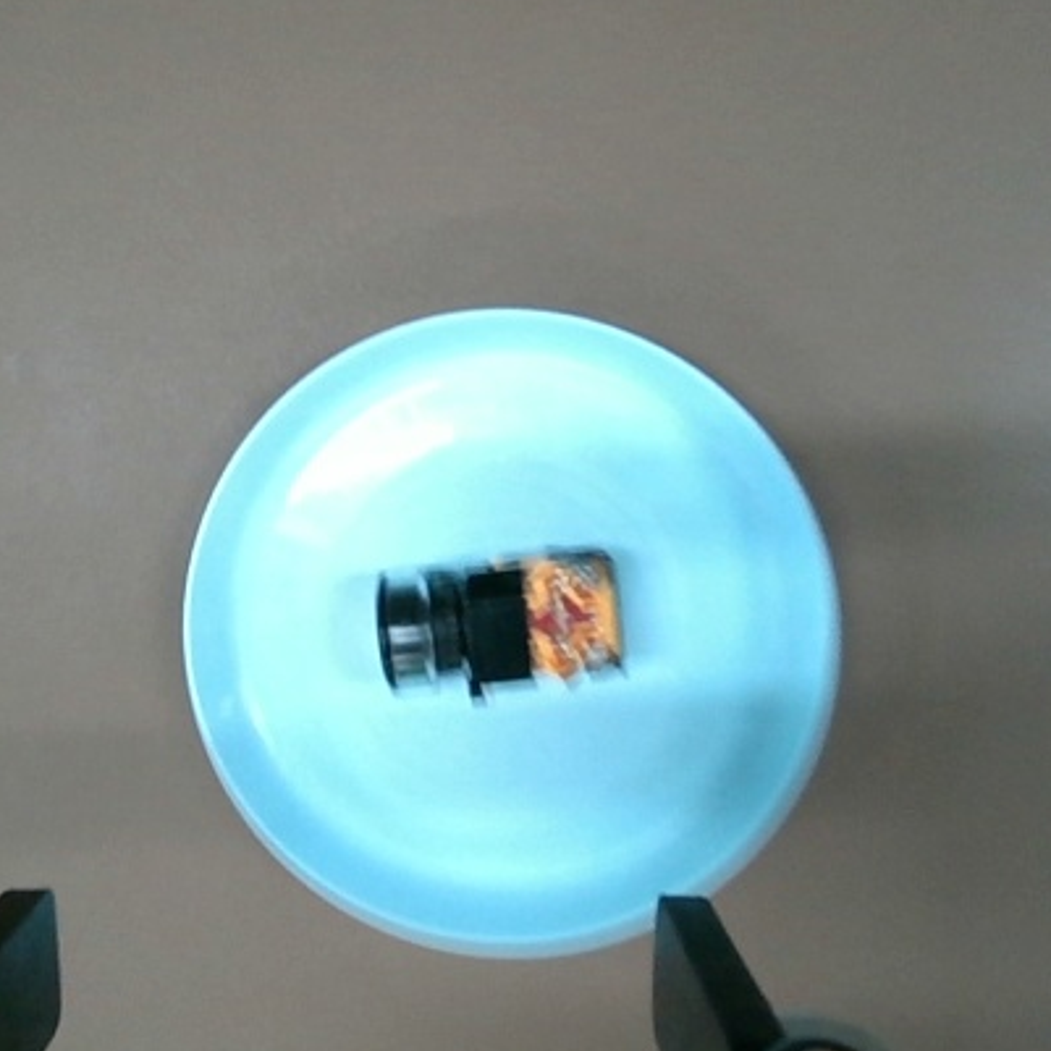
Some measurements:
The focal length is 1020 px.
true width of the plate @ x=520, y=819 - 18.7 cm
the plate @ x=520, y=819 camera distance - 31.1 cm
